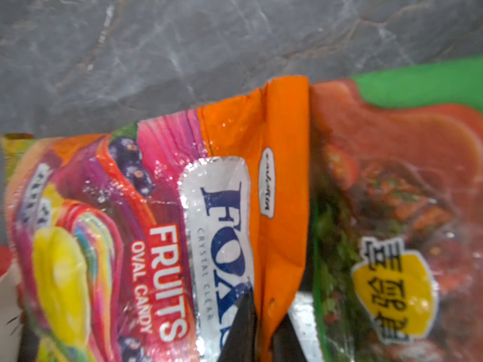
**Ignoring left-right and up-down, how far ahead of the fingers along the gripper's axis is the FOX packet at (168,222)? Reply in plain English.**
0.7 centimeters ahead.

**what sideways move puts the gripper in line with the FOX packet at (168,222)? Reply in plain English.**
It's 3.6 centimeters to the left.

**Teleop check: in the wrist view, should I jog up or down to line up with the FOX packet at (168,222), and how far? Reply in plain English.**
Offset is 3.6 centimeters up.

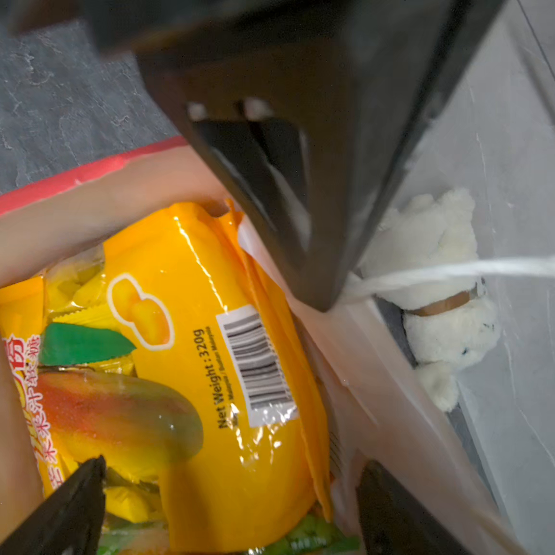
**Ignoring left-right and up-down, how far ahead of the fingers along the gripper's axis is the barcode at (256,364)? Reply in plain English.**
3.9 centimeters ahead.

**what sideways move puts the gripper in line with the barcode at (256,364)? Reply in plain English.**
It's 1.0 centimeters to the right.

**Teleop check: in the wrist view, should I jog up or down to line up with the barcode at (256,364), and how far? Reply in plain English.**
Offset is 0.6 centimeters up.

